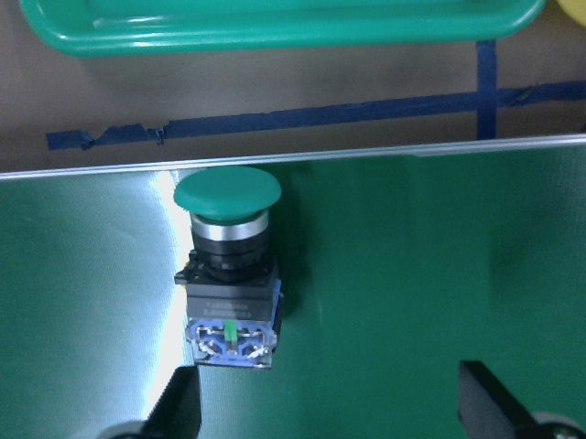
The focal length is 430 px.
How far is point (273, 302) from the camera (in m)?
0.165
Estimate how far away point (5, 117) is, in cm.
24.8
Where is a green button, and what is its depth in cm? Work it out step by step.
Pixel: (226, 192)
Opposite edges: (174, 193), (280, 193)
Size in pixels = 280 - 174 = 106 px
Physical size: about 3.9 cm
Distance from the camera = focal length * physical size / size in pixels = 430 * 3.9 / 106 = 15.8 cm
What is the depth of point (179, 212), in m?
0.184
